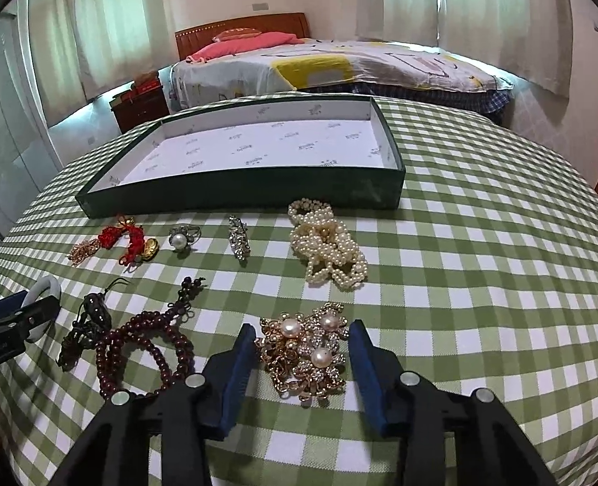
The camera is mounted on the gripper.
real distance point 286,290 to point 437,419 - 108 millimeters.
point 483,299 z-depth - 127 millimeters.
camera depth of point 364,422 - 91 millimeters.
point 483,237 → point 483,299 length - 59 millimeters.
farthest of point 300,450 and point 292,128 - Point 292,128.
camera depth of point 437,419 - 51 millimeters.
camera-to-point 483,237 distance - 163 millimeters.
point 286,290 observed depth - 147 millimeters.
